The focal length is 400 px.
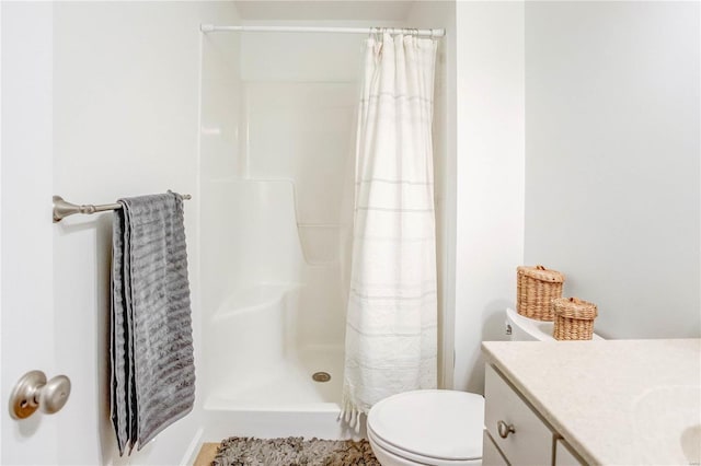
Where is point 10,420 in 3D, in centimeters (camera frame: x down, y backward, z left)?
(22, -47, 40)

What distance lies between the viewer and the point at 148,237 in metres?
1.06

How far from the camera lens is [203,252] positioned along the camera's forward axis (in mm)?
1794

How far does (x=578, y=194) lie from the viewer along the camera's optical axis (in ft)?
4.37

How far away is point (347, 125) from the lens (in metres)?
2.67

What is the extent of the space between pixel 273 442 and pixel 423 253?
1.09 metres

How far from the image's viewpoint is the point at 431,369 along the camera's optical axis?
5.74 feet

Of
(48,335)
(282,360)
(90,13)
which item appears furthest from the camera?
(282,360)

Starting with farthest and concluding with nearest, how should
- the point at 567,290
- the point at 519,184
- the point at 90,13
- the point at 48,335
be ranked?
the point at 519,184 → the point at 567,290 → the point at 90,13 → the point at 48,335

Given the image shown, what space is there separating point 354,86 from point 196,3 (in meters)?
1.21

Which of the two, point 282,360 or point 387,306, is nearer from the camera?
point 387,306

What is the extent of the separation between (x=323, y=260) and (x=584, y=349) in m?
1.99

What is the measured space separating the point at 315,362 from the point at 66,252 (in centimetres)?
179

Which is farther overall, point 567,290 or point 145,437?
point 567,290

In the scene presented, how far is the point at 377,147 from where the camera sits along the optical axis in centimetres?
167

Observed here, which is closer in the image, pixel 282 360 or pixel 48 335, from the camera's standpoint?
pixel 48 335

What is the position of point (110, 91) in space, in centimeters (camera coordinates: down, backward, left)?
(-37, -102, 62)

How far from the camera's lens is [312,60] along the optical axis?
2658mm

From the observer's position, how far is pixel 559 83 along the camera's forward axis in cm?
144

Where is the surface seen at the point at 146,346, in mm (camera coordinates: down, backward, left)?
(294, -1023, 529)

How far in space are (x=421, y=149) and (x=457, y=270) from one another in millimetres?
539

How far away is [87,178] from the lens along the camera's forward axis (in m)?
0.94

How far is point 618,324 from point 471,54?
1.15 meters
